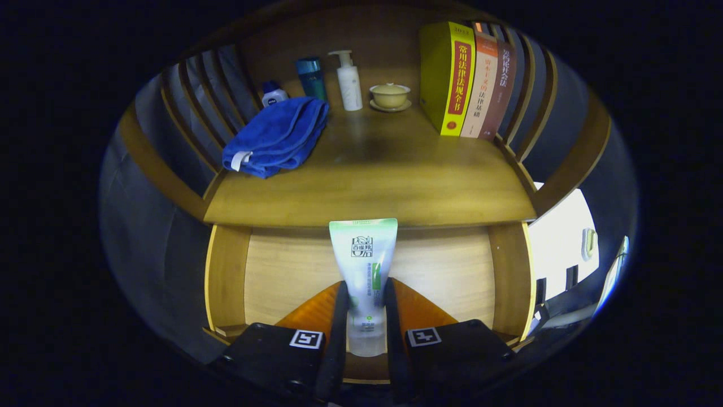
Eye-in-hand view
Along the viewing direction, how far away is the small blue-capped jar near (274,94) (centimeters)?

33.6 cm

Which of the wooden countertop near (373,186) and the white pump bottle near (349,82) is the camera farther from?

the white pump bottle

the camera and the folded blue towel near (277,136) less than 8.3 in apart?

no

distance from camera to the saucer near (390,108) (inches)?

14.5 in

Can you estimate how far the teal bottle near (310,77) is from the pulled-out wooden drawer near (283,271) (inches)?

19.7 in

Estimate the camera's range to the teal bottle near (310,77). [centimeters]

29.7 cm

